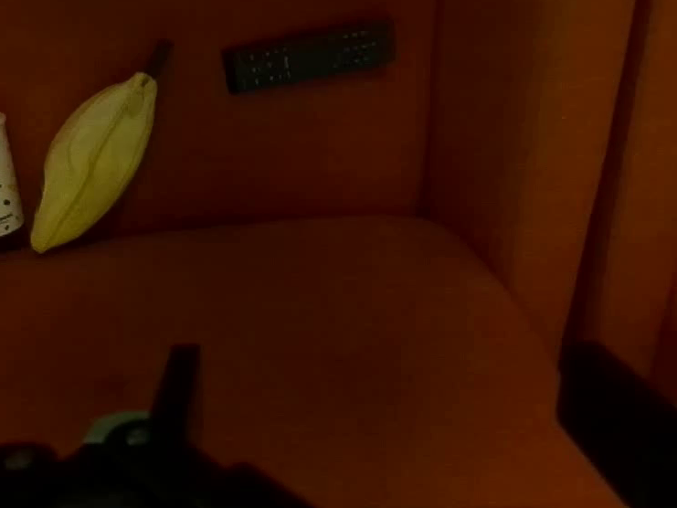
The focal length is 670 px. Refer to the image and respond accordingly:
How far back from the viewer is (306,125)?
766 millimetres

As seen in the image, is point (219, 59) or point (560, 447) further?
point (219, 59)

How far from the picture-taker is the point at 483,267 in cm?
71.4

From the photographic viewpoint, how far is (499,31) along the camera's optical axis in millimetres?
663

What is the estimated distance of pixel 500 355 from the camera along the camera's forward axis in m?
0.576

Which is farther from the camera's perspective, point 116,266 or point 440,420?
point 116,266

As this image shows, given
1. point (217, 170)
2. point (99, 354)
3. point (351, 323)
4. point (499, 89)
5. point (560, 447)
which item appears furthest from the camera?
point (217, 170)

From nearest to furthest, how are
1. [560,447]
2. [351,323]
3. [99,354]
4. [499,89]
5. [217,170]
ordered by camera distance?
[560,447]
[99,354]
[351,323]
[499,89]
[217,170]

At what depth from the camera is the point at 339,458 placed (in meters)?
0.464

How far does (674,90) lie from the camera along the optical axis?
63.6 cm

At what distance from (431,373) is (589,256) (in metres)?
0.250

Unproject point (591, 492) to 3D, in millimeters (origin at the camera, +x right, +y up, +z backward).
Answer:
(161, -153, -446)

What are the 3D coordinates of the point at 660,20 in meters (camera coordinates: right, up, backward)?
(0.265, 0.194, -0.605)

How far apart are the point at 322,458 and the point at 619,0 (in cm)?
44.6

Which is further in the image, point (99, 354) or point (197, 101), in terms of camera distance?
point (197, 101)

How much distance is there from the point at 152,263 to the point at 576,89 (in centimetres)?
43.3

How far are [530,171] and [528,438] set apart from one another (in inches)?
10.52

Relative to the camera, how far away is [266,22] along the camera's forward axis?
2.348ft

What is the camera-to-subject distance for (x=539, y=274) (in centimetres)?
69.4

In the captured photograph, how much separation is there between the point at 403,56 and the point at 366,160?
0.121 m

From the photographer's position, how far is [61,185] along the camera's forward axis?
0.655 meters

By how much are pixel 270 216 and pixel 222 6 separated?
0.770 ft

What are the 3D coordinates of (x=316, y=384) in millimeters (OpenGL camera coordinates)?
(-18, -104, -530)
